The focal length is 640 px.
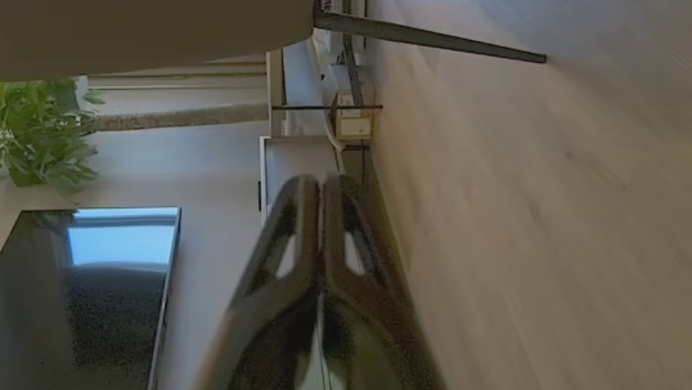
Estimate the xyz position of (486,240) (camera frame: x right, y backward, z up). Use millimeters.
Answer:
(307, -1441, -95)

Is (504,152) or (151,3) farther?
(504,152)

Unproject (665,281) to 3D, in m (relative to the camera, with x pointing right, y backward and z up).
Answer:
(0.374, -0.784, -0.098)

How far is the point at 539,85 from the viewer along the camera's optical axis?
1.087 metres

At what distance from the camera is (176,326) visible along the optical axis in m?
2.461

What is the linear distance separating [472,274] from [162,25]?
3.193 ft

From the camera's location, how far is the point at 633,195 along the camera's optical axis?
83.1 cm

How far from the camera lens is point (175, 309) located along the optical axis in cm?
251.8

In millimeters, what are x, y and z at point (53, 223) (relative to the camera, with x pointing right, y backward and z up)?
(-1359, -2934, -133)

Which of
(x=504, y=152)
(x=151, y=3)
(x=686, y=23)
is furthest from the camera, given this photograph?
(x=504, y=152)

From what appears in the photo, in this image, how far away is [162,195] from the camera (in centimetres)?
306.3

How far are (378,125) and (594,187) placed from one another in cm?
195.8

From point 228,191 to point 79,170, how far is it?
86.2 centimetres

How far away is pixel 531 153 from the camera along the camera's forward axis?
1.147 m

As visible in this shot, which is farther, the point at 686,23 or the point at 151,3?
the point at 151,3

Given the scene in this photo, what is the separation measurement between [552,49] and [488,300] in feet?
2.075

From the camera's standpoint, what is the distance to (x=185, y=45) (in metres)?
0.937

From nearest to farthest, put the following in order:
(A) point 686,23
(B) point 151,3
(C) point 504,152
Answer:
1. (A) point 686,23
2. (B) point 151,3
3. (C) point 504,152

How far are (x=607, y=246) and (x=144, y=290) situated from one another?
2.032 metres

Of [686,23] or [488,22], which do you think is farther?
[488,22]

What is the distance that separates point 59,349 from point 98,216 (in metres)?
0.735

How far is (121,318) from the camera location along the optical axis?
97.08 inches

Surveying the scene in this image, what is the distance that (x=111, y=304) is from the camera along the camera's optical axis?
8.270 feet
